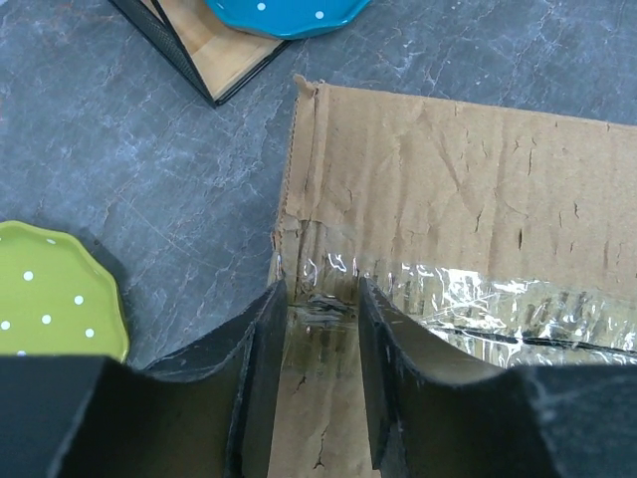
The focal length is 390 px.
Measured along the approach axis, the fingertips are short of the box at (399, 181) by 3.7 centimetres.
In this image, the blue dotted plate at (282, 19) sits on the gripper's left.
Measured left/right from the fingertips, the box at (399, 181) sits 3.2 centimetres right.
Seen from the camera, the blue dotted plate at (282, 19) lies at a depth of 33.3 centimetres.
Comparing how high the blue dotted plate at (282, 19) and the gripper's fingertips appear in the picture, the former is higher.
